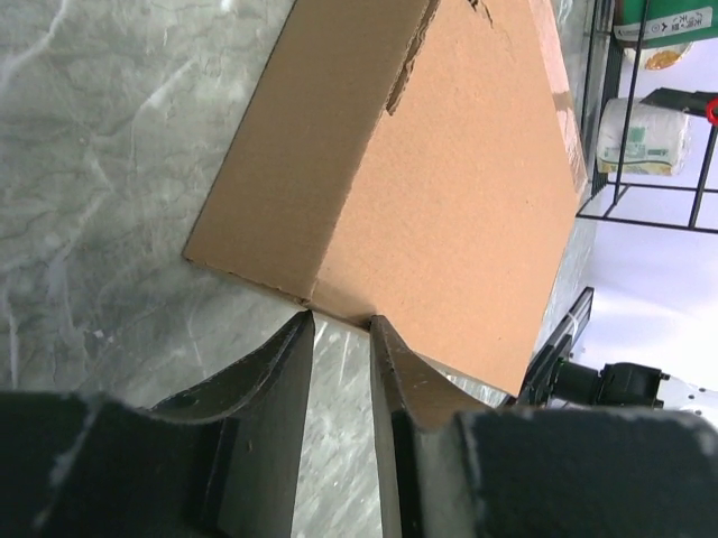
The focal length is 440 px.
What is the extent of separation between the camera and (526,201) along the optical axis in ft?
0.854

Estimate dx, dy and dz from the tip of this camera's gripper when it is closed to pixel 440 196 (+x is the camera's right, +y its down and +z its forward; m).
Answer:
(0.040, -0.048, 0.031)

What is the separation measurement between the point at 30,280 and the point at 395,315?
0.117m

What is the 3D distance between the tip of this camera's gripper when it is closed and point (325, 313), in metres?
0.010

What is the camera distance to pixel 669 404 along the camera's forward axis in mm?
577

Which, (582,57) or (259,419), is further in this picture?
(582,57)

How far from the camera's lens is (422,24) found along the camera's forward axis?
5.71 inches

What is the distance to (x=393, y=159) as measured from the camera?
15.1cm

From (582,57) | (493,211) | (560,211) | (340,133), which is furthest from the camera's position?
(582,57)

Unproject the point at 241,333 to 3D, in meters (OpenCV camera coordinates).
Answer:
(-0.048, 0.026, 0.184)

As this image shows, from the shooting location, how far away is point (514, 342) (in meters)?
0.292

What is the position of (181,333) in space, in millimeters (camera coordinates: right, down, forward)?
(-65, 23, 161)

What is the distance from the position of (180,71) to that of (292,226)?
0.062 meters

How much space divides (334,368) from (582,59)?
49.3cm

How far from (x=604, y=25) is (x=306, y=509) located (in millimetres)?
631

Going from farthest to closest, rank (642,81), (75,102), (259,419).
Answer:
(642,81) → (75,102) → (259,419)

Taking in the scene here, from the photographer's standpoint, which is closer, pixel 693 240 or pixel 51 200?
pixel 51 200

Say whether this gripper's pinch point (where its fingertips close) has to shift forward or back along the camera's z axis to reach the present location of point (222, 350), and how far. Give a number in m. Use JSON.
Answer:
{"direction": "forward", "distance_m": 0.028}

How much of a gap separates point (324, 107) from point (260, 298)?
8.4cm

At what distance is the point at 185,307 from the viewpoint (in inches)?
6.29

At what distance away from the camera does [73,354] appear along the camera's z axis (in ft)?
0.434

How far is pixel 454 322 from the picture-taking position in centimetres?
21.2

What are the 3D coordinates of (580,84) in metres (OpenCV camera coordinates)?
(0.272, -0.228, 0.529)

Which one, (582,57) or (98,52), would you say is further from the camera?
(582,57)

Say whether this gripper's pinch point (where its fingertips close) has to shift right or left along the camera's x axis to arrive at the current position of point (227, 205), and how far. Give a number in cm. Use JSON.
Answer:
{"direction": "left", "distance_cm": 3.9}

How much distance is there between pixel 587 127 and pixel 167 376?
2.037 ft

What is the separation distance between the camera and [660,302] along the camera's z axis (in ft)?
2.748
